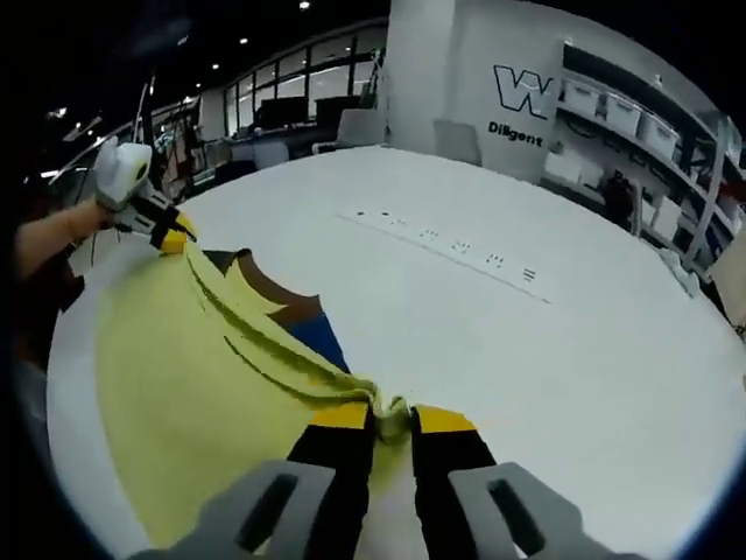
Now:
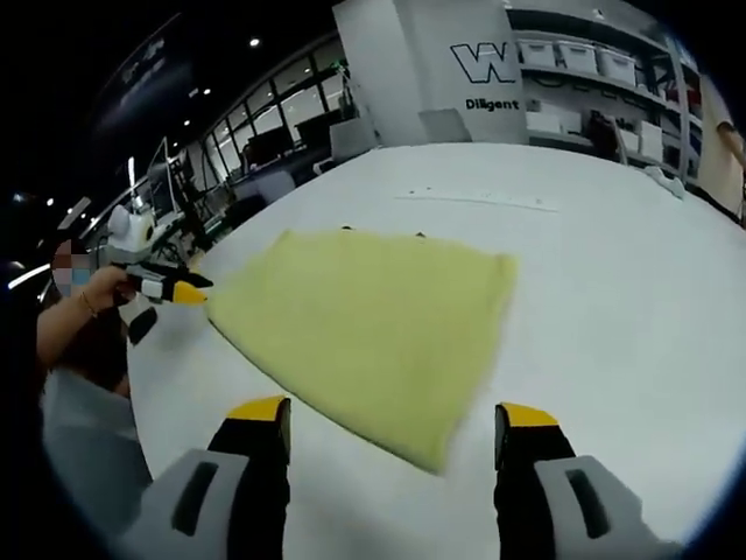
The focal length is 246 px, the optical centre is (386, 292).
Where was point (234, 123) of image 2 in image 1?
[260, 80]
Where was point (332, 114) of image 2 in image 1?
[352, 99]
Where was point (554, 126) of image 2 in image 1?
[572, 174]
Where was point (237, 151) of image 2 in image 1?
[253, 109]
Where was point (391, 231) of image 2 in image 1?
[288, 270]
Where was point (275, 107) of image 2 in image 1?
[304, 77]
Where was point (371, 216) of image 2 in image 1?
[288, 234]
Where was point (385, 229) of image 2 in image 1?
[285, 263]
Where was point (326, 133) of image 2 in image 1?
[338, 116]
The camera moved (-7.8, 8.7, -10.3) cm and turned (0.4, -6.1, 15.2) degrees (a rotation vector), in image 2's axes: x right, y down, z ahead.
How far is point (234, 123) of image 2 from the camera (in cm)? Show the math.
Same point in image 1: (260, 80)
Lens distortion: too large to triangulate
Depth ~ 361.1 cm
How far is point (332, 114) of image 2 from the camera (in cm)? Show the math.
Same point in image 1: (352, 99)
Lens distortion: too large to triangulate
Depth ~ 259.3 cm
